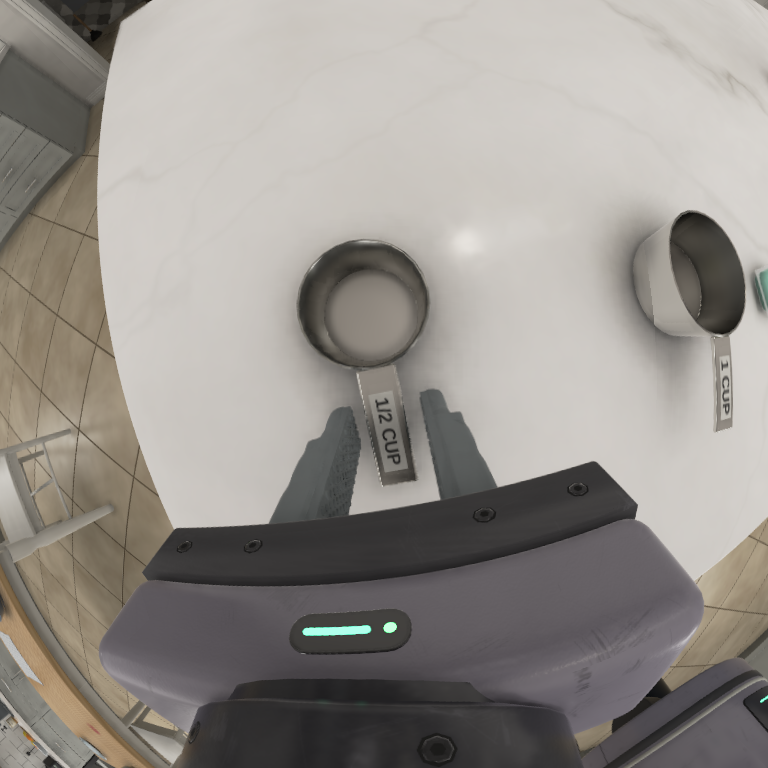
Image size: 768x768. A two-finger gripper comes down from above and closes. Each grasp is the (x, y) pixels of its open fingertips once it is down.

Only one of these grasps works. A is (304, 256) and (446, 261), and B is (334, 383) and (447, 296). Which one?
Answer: B

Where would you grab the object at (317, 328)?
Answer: [[311, 361], [444, 332]]

